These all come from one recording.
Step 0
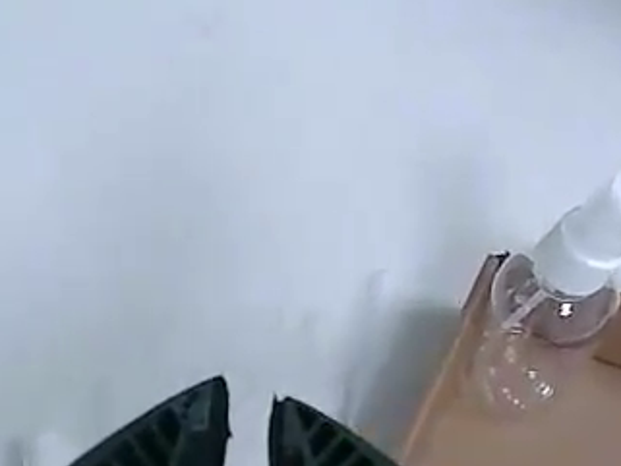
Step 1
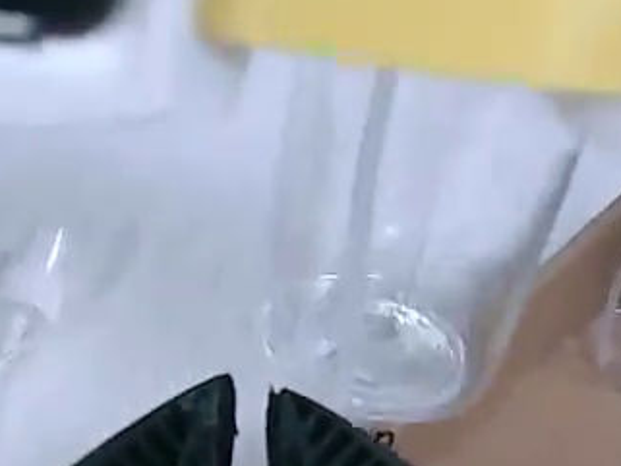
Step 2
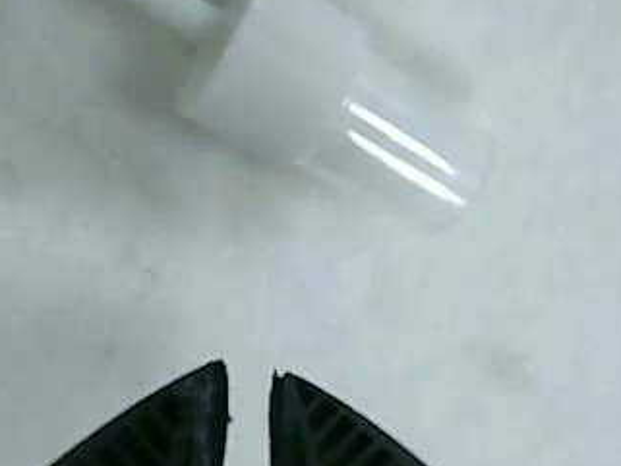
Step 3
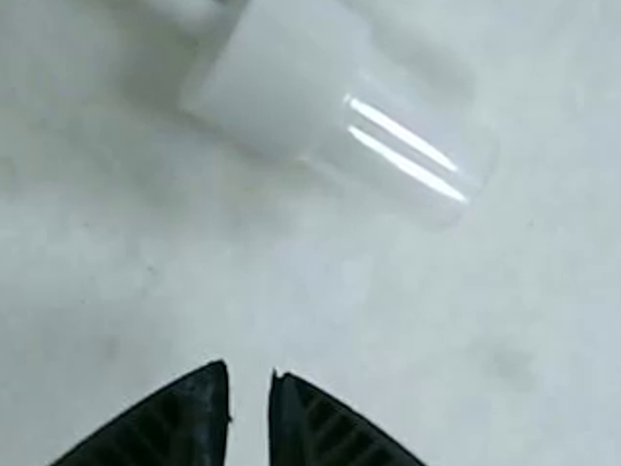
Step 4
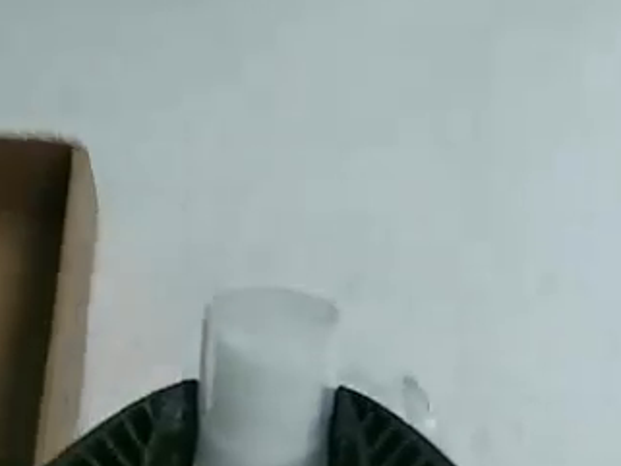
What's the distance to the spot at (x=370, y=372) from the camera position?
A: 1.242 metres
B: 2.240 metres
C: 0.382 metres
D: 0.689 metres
C
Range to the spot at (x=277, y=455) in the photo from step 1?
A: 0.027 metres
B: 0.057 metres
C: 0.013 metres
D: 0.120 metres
D
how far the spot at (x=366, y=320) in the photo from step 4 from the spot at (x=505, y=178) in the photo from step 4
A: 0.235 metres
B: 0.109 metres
B
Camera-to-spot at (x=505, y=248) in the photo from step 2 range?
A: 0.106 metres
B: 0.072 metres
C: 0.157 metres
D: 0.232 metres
C
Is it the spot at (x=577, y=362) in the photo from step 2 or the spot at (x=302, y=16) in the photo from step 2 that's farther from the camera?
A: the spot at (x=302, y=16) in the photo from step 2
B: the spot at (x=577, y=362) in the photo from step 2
B
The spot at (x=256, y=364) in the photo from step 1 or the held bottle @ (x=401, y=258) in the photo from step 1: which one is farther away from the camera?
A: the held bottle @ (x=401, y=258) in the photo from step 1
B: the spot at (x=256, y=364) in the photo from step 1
A
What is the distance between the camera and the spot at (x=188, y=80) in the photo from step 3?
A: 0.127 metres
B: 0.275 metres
A
